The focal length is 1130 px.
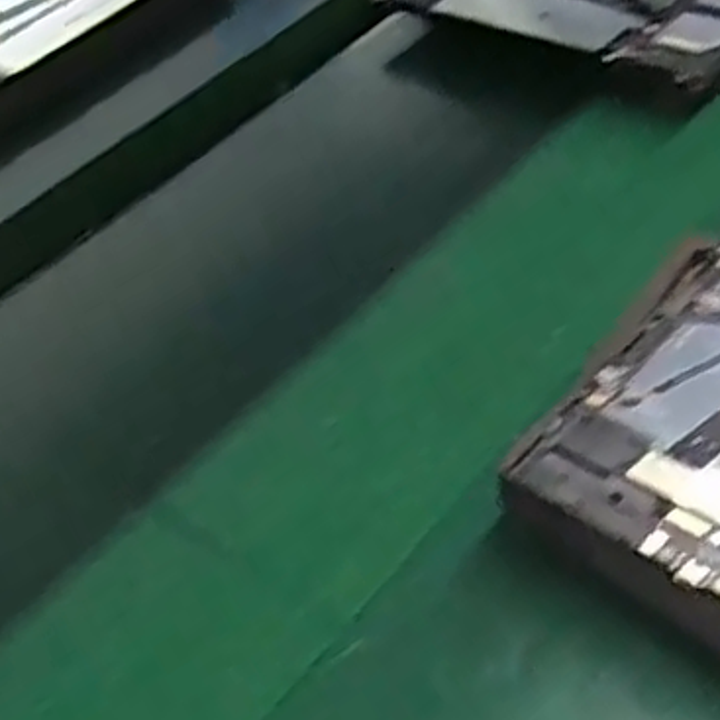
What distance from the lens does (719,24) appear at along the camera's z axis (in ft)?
2.212

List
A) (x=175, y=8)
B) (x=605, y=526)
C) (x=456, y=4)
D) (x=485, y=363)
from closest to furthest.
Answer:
1. (x=605, y=526)
2. (x=485, y=363)
3. (x=456, y=4)
4. (x=175, y=8)

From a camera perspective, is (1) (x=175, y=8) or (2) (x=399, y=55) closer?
(2) (x=399, y=55)

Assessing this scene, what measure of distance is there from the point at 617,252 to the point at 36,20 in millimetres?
461

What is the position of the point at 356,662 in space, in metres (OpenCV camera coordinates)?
(-0.001, 0.112, 0.421)

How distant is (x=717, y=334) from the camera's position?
1.458 feet

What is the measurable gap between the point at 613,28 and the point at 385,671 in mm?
450

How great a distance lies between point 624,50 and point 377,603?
369mm

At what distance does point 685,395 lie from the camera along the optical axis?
0.426m

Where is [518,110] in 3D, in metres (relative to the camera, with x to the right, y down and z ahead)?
(0.100, -0.157, 0.714)

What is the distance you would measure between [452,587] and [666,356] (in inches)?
4.78

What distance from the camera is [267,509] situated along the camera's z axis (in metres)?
0.475

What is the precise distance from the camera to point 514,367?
1.724 ft

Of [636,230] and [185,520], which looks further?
[636,230]

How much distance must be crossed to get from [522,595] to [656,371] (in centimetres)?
9.9

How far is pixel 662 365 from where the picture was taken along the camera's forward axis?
43.5 centimetres

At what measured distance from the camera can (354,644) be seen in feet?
1.400

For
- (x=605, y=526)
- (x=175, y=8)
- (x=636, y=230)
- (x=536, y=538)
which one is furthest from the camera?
(x=175, y=8)

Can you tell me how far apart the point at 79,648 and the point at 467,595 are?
0.156 m

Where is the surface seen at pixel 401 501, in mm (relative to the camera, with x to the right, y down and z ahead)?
(17, 58, 468)

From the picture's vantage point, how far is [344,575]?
0.449 metres

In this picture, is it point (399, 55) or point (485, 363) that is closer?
point (485, 363)

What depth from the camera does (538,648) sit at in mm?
412
